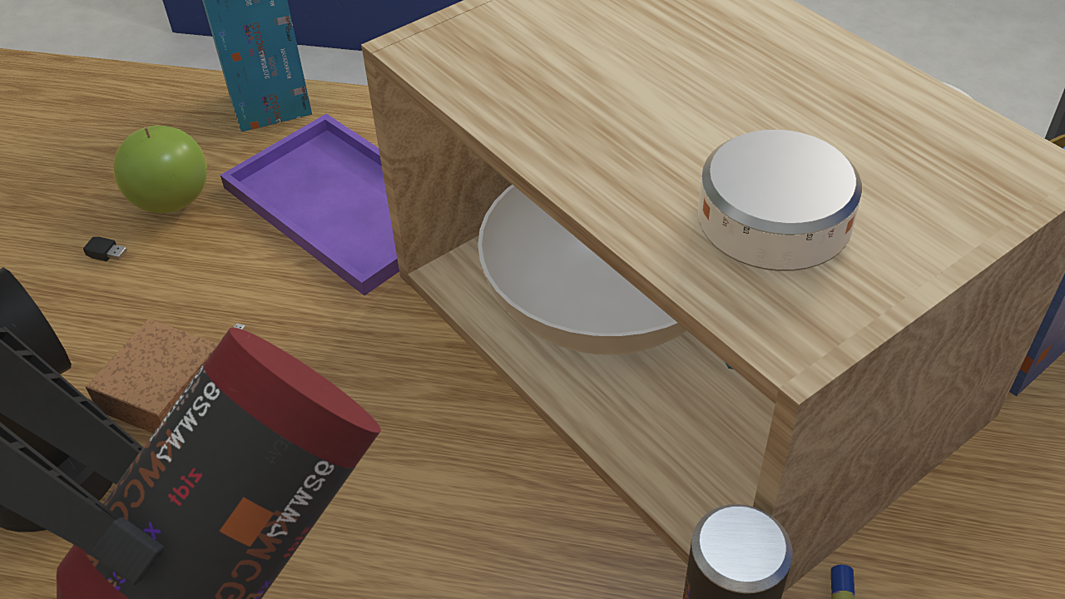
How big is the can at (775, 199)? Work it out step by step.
Actual size: about 8.2 cm
Edges: (700, 190), (857, 210)
Apparent size = sqrt((857 - 700)^2 + (210 - 190)^2) = 158 px
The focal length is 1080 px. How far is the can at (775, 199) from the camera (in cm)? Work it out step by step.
Distance from the camera = focal length * actual size / apparent size = 1080 * 8.2 / 158 = 56.1 cm
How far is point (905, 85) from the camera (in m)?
0.691
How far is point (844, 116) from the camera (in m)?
0.671
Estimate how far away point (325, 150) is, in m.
1.017
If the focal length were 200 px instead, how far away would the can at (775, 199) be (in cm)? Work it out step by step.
Distance from the camera = focal length * actual size / apparent size = 200 * 8.2 / 158 = 10.4 cm
